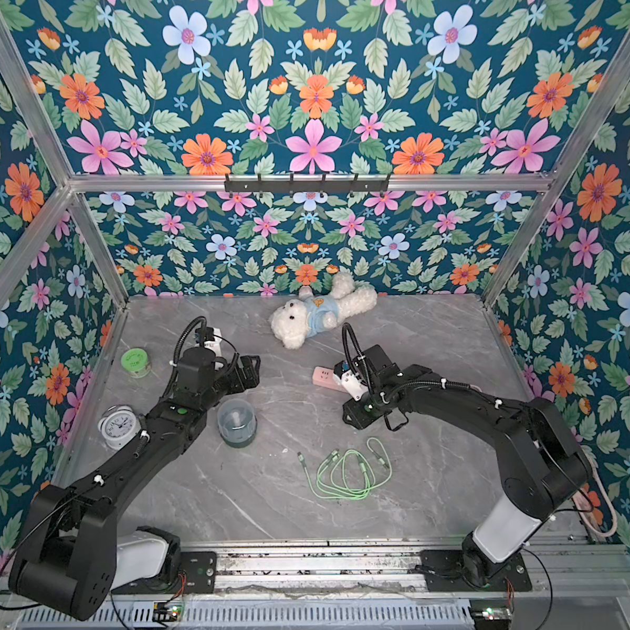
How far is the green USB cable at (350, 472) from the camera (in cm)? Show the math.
Actual size: about 20.0 cm
Opposite edges: (306, 480), (393, 463)
Size in pixels = sqrt((393 - 306)^2 + (480 - 463)^2) = 89 px
Focal length: about 380 px
Depth = focal length * actual size / size in pixels = 380 * 20.0 / 89 = 85.4 cm
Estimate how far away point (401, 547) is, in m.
0.791
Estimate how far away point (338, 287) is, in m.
1.167
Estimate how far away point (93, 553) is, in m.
0.411
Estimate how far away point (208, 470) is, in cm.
88.9
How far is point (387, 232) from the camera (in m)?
1.087
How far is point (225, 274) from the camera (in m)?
1.197
